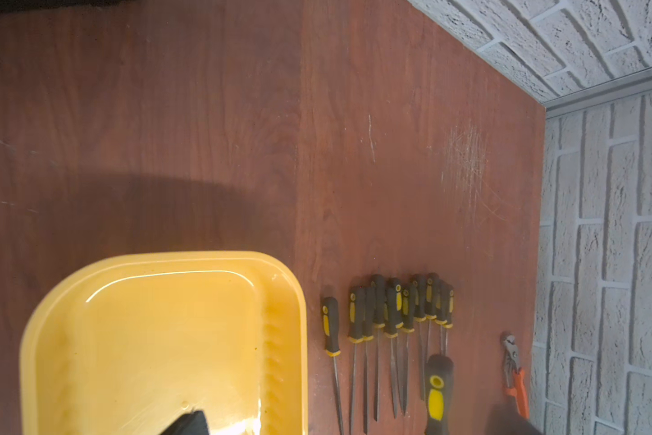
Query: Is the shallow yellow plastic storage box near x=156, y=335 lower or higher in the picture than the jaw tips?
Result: The shallow yellow plastic storage box near x=156, y=335 is higher in the picture.
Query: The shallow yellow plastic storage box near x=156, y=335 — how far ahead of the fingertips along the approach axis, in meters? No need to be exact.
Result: That'd be 0.12 m.
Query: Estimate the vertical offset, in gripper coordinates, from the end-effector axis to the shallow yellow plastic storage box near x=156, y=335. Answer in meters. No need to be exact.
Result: Go 0.08 m down.
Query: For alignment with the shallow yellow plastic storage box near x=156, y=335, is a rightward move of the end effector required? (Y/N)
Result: N.
